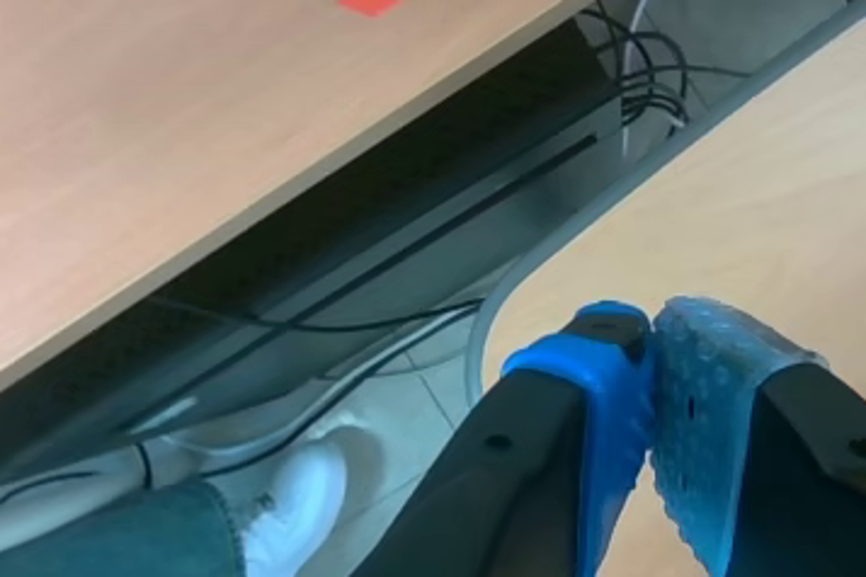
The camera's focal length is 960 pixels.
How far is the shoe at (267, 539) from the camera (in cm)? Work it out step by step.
Physical size ≈ 7.6 cm
Edge pixels: (245, 527), (303, 561)
Apparent size = √((303 − 245)² + (561 − 527)²) = 67 px
Distance from the camera = focal length × physical size / apparent size = 960 × 7.6 / 67 = 108.9 cm
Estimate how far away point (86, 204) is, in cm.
41.9
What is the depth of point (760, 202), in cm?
37.8
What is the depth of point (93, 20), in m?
0.42
